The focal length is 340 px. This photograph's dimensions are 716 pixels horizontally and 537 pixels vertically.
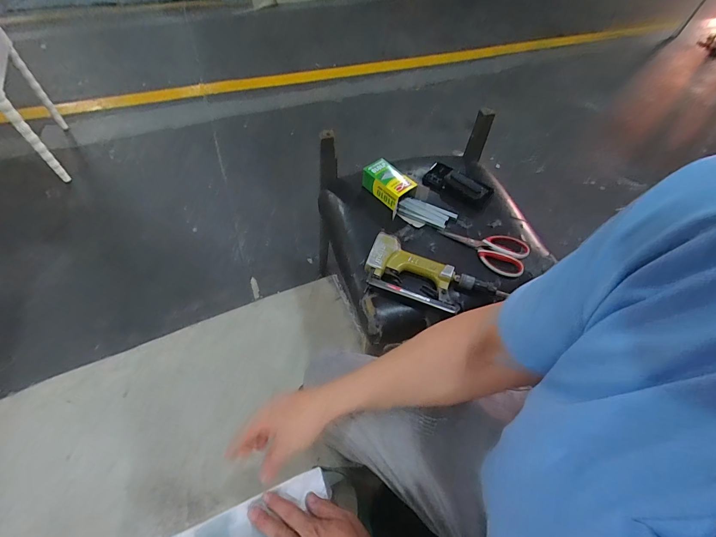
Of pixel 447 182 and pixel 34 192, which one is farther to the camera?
pixel 34 192

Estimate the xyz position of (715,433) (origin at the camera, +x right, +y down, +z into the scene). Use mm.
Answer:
(181, 84, 173)

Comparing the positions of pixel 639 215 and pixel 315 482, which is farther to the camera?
pixel 315 482

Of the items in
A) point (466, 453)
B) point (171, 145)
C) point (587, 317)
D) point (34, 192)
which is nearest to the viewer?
point (587, 317)

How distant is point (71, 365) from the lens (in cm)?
106.7

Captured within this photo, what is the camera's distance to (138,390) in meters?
0.997

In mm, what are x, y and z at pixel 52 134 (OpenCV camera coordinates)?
(-1424, -626, 1600)

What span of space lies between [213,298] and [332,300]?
41.0 cm

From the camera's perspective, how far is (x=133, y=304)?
114.3 cm

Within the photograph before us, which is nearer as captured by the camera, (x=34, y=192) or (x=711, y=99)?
(x=34, y=192)

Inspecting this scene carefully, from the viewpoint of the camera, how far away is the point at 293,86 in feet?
6.743

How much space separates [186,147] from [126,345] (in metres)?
0.970

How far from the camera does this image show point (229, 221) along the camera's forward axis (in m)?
1.374

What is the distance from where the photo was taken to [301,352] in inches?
41.37

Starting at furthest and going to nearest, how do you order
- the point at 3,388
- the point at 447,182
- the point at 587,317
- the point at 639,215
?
the point at 3,388 → the point at 447,182 → the point at 587,317 → the point at 639,215

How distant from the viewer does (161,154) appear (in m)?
1.610

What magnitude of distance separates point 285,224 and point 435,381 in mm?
1114

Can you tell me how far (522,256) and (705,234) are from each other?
0.543m

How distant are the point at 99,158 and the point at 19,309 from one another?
768 mm

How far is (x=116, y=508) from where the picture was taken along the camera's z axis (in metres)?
0.849

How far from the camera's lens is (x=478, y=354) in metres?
0.386

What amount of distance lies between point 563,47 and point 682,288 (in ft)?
8.844

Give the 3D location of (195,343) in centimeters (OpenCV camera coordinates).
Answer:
(-48.9, 22.5, 102.9)
